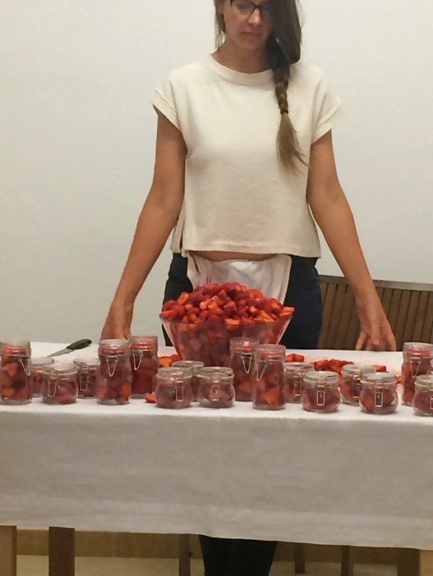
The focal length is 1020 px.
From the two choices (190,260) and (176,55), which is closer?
(190,260)

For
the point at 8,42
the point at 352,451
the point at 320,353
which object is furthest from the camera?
the point at 8,42

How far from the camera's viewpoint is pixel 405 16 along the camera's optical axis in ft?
7.66

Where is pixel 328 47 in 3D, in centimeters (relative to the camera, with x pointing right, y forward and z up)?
(26, 235, 56)

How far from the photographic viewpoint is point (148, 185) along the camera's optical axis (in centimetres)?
239

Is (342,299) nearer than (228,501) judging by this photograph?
No

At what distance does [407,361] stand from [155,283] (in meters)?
1.06

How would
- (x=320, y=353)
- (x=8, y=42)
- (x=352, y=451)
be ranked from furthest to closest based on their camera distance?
(x=8, y=42), (x=320, y=353), (x=352, y=451)

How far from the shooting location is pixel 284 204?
1.83m

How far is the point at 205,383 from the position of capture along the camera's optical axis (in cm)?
140

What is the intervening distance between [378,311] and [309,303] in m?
0.13

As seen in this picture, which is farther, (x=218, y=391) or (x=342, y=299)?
(x=342, y=299)

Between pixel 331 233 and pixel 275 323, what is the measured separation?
0.42 meters

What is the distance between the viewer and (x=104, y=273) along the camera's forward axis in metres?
2.37

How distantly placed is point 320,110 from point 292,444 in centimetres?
72

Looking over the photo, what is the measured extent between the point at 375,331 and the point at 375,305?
50 millimetres

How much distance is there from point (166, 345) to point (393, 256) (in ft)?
2.45

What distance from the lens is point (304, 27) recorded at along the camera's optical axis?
234 cm

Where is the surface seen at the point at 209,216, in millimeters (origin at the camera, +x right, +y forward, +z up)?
(-12, 1826, 129)

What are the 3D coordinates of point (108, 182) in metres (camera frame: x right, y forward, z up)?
(-0.25, 2.37, 0.25)

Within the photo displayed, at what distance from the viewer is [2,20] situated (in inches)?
88.6

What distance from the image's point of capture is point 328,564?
8.23ft

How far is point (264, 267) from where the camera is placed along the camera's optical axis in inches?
72.1
